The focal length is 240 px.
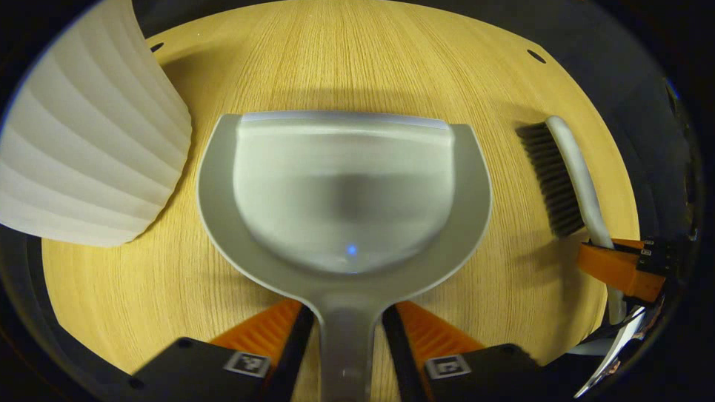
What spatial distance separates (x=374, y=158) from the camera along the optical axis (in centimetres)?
14.5

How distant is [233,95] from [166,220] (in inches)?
5.38

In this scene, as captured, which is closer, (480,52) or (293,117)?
(293,117)

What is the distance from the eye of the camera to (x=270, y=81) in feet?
0.59

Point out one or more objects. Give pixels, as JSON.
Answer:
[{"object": "dustpan", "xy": [345, 194]}]

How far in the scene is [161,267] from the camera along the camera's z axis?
0.13 m

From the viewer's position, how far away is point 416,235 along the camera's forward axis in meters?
0.14

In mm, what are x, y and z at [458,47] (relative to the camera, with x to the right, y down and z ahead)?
(139, -234, 232)

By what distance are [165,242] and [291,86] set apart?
18.3 cm

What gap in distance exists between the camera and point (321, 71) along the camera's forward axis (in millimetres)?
188

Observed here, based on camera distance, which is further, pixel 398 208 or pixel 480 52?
pixel 480 52

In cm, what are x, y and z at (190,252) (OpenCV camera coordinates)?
(-12.3, 4.3, 14.0)

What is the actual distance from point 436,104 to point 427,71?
5.3 cm

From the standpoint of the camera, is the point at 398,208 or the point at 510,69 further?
the point at 510,69

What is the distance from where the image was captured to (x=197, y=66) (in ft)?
0.60

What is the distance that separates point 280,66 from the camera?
0.607ft

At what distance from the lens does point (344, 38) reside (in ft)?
0.68

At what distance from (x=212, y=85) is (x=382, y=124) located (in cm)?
17.7
